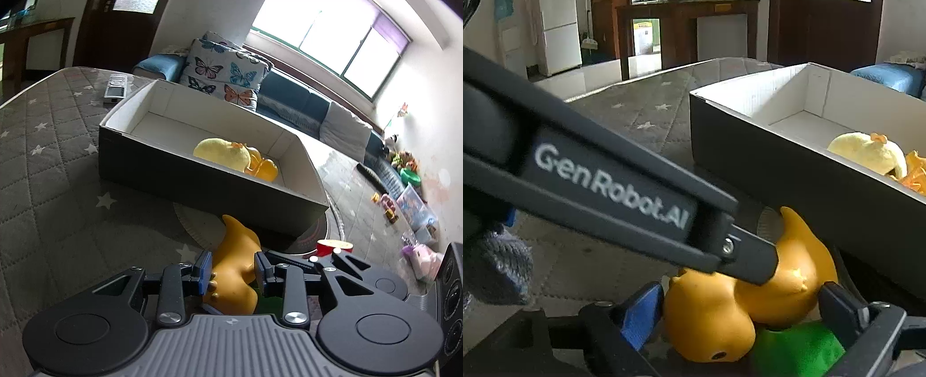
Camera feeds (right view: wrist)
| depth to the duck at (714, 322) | 5.1 inches |
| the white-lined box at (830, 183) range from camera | 7.8 inches |
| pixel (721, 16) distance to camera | 97.7 inches |
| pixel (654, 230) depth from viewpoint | 2.6 inches |
